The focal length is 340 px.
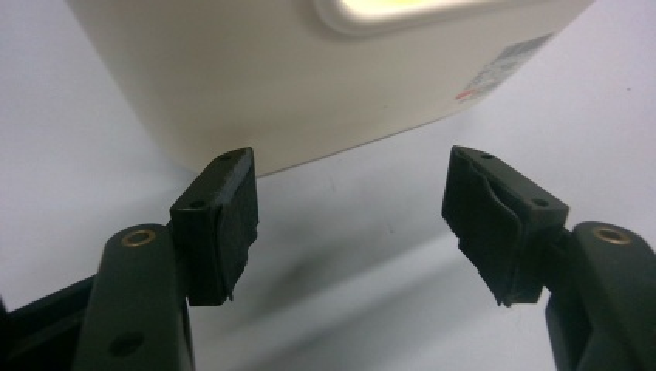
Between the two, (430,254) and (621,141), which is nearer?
(430,254)

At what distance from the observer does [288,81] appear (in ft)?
0.264

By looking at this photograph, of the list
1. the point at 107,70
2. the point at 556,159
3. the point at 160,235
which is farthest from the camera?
the point at 556,159

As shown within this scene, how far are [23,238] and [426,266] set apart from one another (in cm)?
15.1

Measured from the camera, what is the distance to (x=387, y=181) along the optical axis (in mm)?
154

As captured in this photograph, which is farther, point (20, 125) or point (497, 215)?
point (20, 125)

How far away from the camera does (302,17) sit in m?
0.061

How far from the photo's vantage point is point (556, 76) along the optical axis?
20.8cm

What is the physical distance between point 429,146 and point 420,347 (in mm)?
92

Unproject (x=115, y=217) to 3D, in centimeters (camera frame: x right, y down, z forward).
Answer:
(-8.0, 1.2, 12.5)

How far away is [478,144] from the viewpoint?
0.571 feet

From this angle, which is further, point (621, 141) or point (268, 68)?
point (621, 141)

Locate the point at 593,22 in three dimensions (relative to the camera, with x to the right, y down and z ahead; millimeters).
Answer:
(190, -118, 239)

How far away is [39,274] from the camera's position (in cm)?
11.3

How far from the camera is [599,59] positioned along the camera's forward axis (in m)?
0.224

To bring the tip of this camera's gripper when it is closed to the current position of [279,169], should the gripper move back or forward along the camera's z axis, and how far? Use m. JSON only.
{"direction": "forward", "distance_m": 0.029}

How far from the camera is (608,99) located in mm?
210

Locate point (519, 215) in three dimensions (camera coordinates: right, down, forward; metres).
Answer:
(0.043, 0.007, 0.076)

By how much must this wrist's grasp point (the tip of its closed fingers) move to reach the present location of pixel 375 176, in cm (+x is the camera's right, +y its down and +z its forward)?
(1.2, -0.6, 4.2)

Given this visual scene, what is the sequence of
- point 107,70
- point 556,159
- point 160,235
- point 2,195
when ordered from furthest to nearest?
1. point 556,159
2. point 107,70
3. point 2,195
4. point 160,235

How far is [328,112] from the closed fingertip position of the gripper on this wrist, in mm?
28

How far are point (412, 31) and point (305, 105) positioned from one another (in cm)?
3.4

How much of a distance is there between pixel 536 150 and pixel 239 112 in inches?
6.47

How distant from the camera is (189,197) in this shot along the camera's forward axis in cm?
7.7

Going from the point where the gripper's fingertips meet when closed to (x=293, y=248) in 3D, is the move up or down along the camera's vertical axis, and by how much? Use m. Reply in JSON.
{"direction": "down", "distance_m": 0.023}

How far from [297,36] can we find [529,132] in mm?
167

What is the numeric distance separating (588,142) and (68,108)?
10.33 inches
